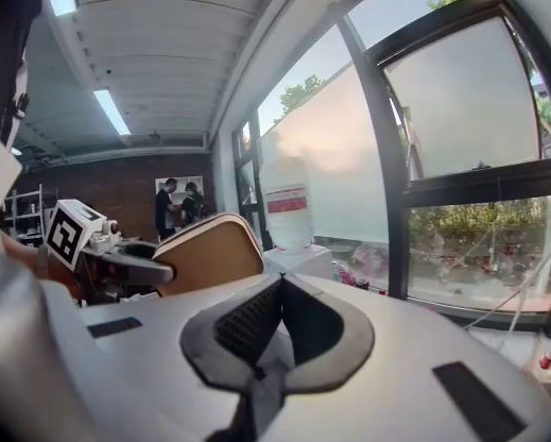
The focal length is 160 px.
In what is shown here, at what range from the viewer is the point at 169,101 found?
183.5 centimetres

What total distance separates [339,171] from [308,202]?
507mm

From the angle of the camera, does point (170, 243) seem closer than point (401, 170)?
Yes

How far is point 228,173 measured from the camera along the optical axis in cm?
279.7

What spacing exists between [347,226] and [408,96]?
0.95m

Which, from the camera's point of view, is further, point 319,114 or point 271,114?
point 271,114

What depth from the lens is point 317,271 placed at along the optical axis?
30.01 inches

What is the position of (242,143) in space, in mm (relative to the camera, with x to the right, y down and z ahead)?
(-609, -1370, 2640)

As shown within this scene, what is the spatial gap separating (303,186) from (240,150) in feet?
7.96

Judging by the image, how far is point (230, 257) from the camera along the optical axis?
0.746 feet

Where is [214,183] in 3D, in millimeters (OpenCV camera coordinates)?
(-1325, -795, 3307)

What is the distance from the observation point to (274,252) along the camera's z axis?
34.33 inches

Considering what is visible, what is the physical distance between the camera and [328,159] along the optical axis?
44.55 inches

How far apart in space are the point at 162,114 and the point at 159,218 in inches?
72.08

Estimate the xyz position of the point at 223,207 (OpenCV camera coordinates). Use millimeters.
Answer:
(-976, -235, 2931)

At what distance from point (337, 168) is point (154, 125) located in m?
3.38

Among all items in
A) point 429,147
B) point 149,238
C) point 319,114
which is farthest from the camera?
point 149,238

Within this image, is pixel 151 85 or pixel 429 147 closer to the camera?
pixel 429 147

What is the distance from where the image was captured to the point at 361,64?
58.9 cm

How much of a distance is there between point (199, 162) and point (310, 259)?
3517 mm

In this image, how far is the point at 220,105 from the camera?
2.04 m

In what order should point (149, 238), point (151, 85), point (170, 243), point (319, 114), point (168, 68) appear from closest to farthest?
point (170, 243) → point (319, 114) → point (168, 68) → point (151, 85) → point (149, 238)

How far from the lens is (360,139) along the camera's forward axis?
34.08 inches
